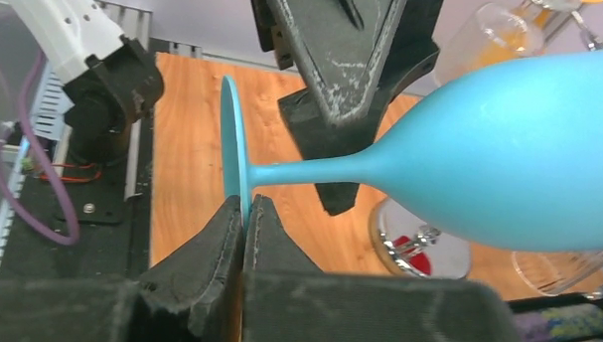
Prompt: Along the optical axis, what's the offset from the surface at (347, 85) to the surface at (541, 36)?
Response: The surface at (541, 36) is 23.6cm farther back.

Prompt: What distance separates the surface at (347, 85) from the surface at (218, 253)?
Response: ~7.1cm

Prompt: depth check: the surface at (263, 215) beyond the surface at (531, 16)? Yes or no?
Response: No

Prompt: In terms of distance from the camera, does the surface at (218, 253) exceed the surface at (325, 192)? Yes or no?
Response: No

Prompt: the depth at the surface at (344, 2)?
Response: Roughly 14.5cm from the viewpoint.

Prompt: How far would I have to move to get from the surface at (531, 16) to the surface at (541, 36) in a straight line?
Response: About 2.2cm apart.

